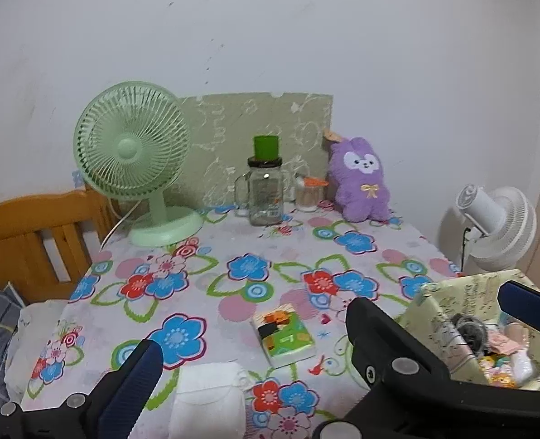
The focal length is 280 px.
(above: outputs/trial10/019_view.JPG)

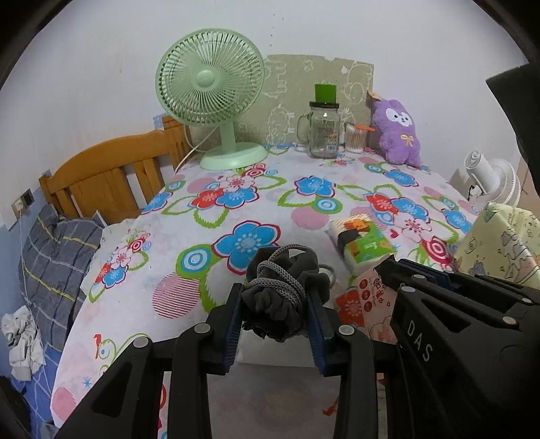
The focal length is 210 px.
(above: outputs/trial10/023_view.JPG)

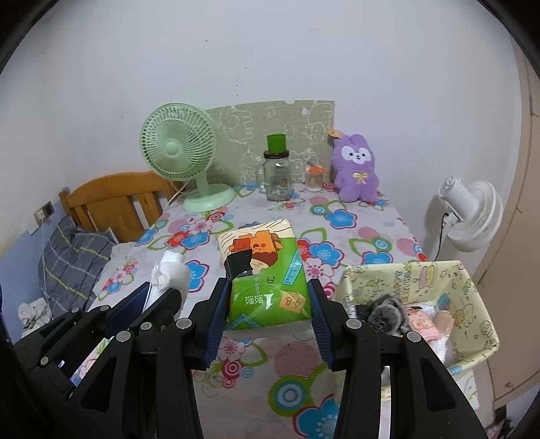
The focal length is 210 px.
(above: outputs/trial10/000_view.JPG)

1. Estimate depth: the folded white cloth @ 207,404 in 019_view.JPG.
Around 21.9 centimeters
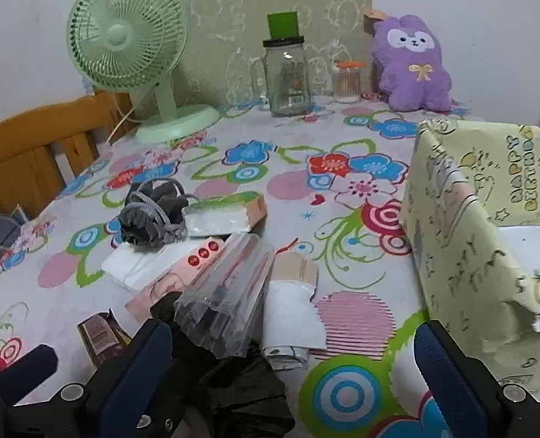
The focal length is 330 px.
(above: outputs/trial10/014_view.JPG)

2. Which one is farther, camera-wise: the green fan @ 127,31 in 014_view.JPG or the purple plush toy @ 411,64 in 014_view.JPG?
The purple plush toy
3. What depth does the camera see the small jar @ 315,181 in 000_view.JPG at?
Around 61.6 centimeters
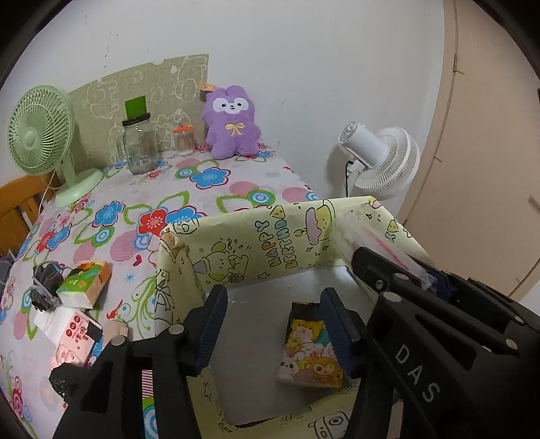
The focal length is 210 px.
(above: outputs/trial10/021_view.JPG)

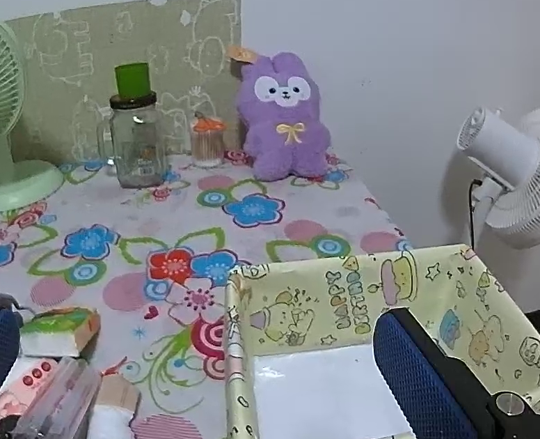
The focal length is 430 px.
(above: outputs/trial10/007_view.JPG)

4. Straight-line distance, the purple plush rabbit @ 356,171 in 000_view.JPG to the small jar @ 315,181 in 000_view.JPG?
Around 13.4 centimeters
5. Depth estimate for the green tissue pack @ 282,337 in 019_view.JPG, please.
Around 28.7 centimeters
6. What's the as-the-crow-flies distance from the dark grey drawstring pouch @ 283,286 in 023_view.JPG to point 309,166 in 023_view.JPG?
Around 38.2 centimeters
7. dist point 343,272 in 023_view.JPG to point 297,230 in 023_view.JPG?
Around 8.6 centimeters
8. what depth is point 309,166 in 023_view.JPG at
Around 43.5 centimeters
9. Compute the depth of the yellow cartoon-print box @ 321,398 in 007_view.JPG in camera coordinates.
Around 30.7 centimeters
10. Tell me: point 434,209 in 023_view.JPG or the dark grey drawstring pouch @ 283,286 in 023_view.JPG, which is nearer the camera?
The dark grey drawstring pouch @ 283,286 in 023_view.JPG
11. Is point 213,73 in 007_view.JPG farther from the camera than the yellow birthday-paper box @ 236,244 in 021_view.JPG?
Yes
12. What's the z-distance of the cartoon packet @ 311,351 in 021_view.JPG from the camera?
Around 14.2 centimeters
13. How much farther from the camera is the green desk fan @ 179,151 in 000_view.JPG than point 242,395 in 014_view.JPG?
30.8 centimeters
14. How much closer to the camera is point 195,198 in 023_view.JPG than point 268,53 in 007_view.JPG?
36.5 centimeters
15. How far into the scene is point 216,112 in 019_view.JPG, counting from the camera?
Around 62.6 centimeters
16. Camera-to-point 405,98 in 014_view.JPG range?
Around 51.2 centimeters
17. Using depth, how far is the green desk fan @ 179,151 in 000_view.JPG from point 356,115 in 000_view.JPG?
Around 53.5 centimeters
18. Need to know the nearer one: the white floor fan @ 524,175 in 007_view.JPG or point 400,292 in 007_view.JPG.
Point 400,292 in 007_view.JPG
